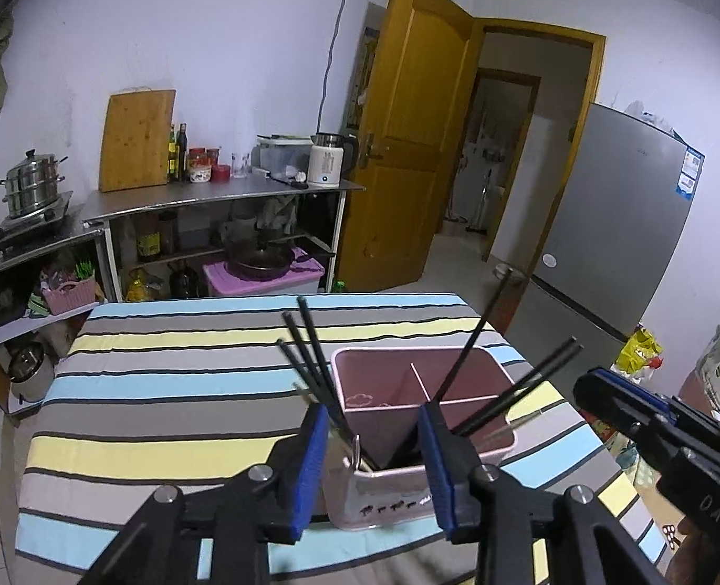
1. need distance the striped tablecloth at [166, 387] to the metal utensil handle at [356, 453]
Roughly 270 millimetres
2. Any idea how far the pink divided utensil holder at [473, 382] is from the grey fridge at [618, 219]?
Roughly 1043 millimetres
3. Check which of the striped tablecloth at [166, 387] and the wooden door at [403, 140] is farther from the camera.
The wooden door
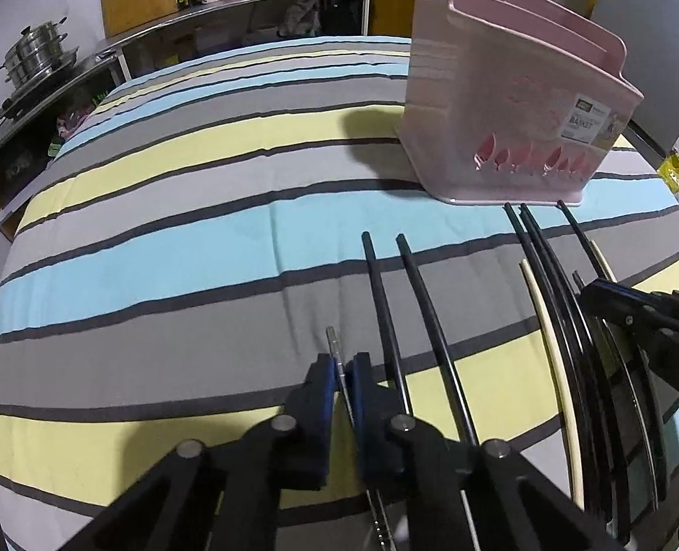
4. need distance the thin metal chopstick at [333, 340] to the bench at [156, 260]
Roughly 105 millimetres
5. Any idea how far the point at [519, 396] is from the point at [367, 437]?
Roughly 88 millimetres
6. Check which of the point at [561, 233] and the thin metal chopstick at [333, 340] is farther from the camera.
The point at [561, 233]
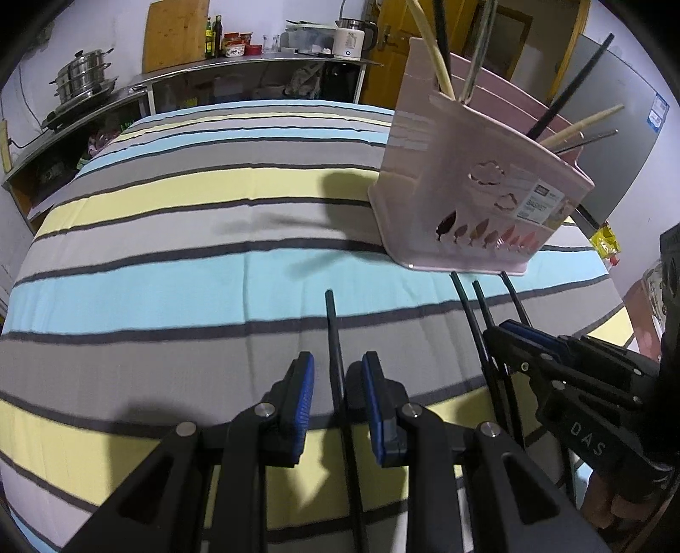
7. need distance the point at [127, 263] to the pink chopstick basket at [468, 183]
Roughly 213 millimetres
8. Any idea how far the point at [149, 430] is from the point at [434, 226]?
Roughly 191 millimetres
9. Check which of the point at [434, 226] and the point at [310, 396] is farther from the camera.
The point at [434, 226]
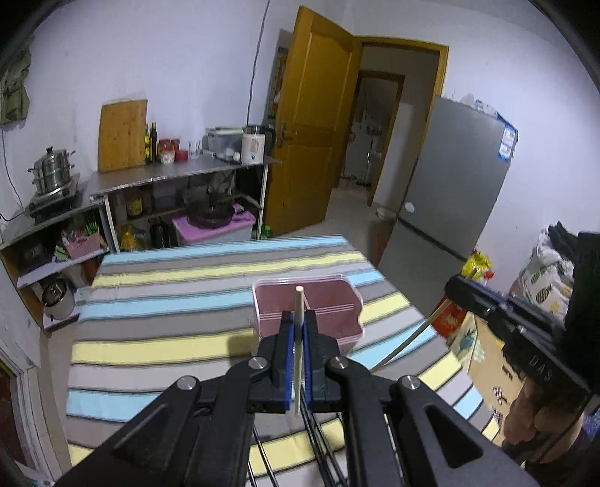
10. need distance the pink utensil caddy at [330, 311] to the striped table at [158, 300]
Roughly 341 millimetres
11. Any idea how far the point at [428, 243] is from the point at [161, 134]?
Roughly 1771 millimetres
12. Check which of the pink utensil caddy at [330, 311] and the striped table at [158, 300] is farther from the camera.
The striped table
